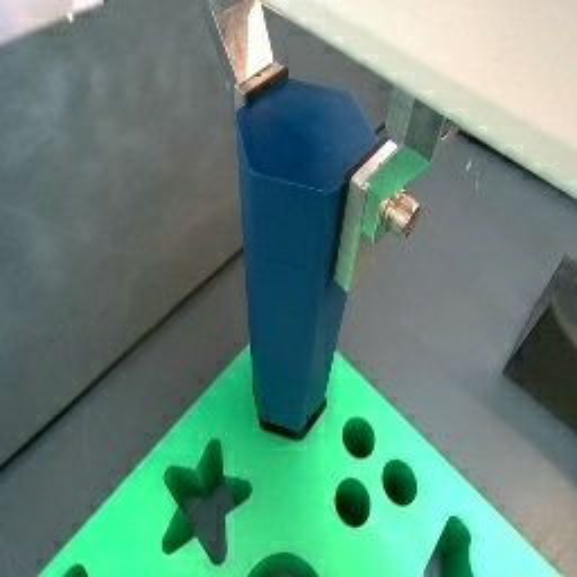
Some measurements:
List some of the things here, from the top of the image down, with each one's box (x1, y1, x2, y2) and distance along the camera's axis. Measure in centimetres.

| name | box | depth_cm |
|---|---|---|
| black block | [505, 257, 577, 433] | 27.1 |
| green board with holes | [43, 349, 557, 577] | 22.0 |

